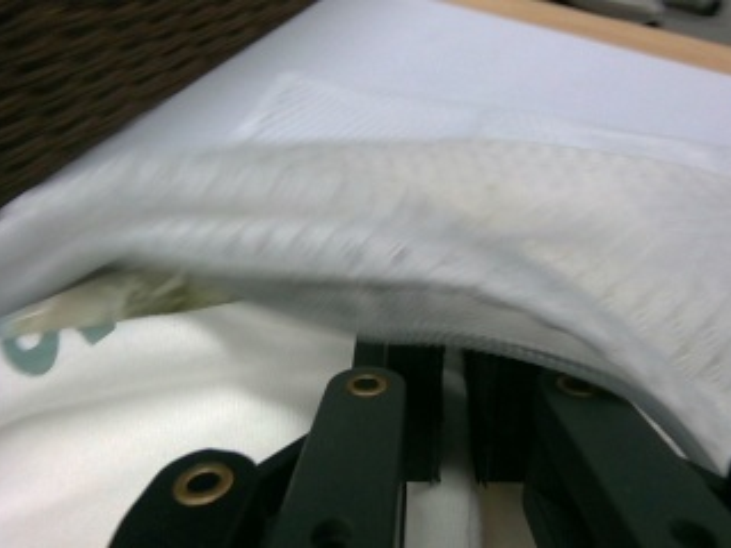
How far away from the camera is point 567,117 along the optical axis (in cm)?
27.0

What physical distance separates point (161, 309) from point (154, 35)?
19.3cm

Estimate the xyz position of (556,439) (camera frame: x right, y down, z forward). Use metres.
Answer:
(0.025, 0.022, 0.063)

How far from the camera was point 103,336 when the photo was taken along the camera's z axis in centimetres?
13.6

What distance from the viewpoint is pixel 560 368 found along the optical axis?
75mm

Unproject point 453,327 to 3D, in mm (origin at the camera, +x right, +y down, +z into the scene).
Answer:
(15, 9, 83)

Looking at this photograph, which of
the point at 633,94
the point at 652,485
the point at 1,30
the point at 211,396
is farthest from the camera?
the point at 633,94

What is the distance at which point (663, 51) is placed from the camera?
314mm

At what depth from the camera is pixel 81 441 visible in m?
0.127

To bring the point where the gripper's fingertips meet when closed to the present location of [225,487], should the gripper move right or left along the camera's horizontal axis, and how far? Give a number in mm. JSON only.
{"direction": "left", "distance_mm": 32}

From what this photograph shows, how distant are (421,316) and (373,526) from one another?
4.5 centimetres

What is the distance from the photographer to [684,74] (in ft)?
0.969

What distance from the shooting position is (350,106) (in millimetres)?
283

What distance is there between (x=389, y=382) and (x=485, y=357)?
2.0cm

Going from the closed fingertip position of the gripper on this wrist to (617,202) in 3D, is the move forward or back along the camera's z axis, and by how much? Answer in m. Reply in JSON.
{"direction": "forward", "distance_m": 0.098}

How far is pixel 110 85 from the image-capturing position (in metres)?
0.263

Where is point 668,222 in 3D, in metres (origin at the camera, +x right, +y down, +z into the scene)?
(0.130, -0.022, 0.205)

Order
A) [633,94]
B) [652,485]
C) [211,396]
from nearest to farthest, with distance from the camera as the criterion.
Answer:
[652,485] < [211,396] < [633,94]

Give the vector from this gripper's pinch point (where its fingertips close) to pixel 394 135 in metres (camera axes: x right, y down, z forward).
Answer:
(-0.001, -0.080, 0.154)

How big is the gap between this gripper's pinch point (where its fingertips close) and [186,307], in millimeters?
77

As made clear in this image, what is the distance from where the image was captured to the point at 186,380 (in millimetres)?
137

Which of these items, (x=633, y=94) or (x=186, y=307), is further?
(x=633, y=94)

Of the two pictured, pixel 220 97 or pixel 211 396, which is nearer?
pixel 211 396

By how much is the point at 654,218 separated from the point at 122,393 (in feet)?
0.686

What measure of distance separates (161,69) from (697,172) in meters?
0.287

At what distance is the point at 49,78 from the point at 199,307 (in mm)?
167

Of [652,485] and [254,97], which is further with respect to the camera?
[254,97]
